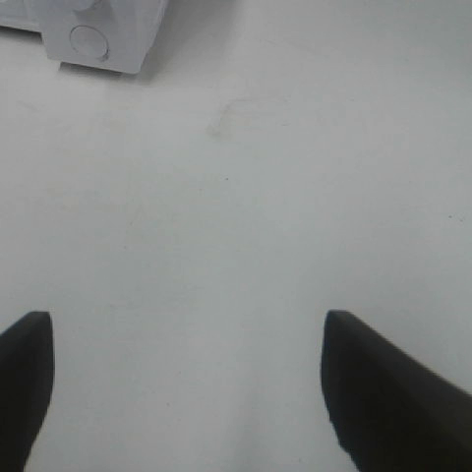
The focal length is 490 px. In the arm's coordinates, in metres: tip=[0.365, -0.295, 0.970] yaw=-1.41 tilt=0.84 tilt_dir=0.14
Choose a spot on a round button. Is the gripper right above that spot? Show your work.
Round button: pixel (88, 41)
Where the gripper would land: (170, 425)
Gap right in the picture ≈ -0.079 m
Gap up in the picture ≈ 0.321 m
Picture right, in the arm's axes = (cos(yaw), sin(yaw)) = (cos(-1.41), sin(-1.41)) = (0.160, -0.987)
Picture up, in the arm's axes = (-sin(yaw), cos(yaw)) = (0.987, 0.160)
Move = gap right × picture right + gap up × picture up = -0.079 × (0.160, -0.987) + 0.321 × (0.987, 0.160) = (0.304, 0.129) m
Goal = tip + move = (0.365, -0.295) + (0.304, 0.129) = (0.669, -0.166) m
Distance to move = √(0.304² + 0.129²) = 0.330 m
Lined up (within 0.02 m)? 0.330 ≥ 0.02, so no
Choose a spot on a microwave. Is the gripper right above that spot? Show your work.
Microwave: pixel (108, 34)
Where the gripper would land: (170, 425)
Gap right in the picture ≈ -0.060 m
Gap up in the picture ≈ 0.318 m
Picture right, in the arm's axes = (cos(yaw), sin(yaw)) = (cos(-1.41), sin(-1.41)) = (0.160, -0.987)
Picture up, in the arm's axes = (-sin(yaw), cos(yaw)) = (0.987, 0.160)
Move = gap right × picture right + gap up × picture up = -0.060 × (0.160, -0.987) + 0.318 × (0.987, 0.160) = (0.304, 0.110) m
Goal = tip + move = (0.365, -0.295) + (0.304, 0.110) = (0.669, -0.185) m
Distance to move = √(0.304² + 0.110²) = 0.323 m
Lined up (within 0.02 m)? 0.323 ≥ 0.02, so no
